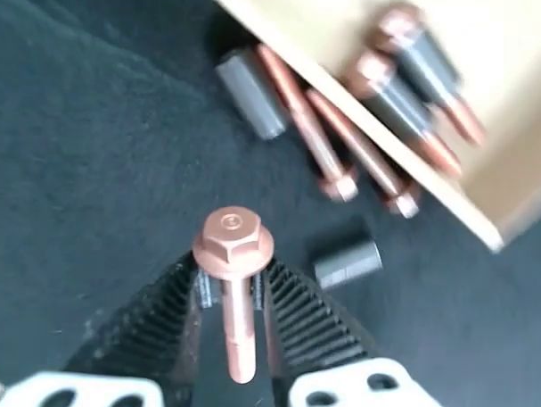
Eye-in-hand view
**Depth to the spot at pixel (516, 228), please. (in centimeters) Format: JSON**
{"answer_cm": 18.5}

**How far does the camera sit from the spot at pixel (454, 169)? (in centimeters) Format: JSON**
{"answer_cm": 17.2}

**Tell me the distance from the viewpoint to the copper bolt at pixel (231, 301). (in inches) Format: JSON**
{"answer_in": 4.9}

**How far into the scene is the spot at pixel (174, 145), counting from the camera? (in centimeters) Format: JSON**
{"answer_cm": 16.6}

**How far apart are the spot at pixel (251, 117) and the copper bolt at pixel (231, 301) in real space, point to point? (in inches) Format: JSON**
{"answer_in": 2.9}

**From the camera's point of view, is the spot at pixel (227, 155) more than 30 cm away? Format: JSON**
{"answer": false}

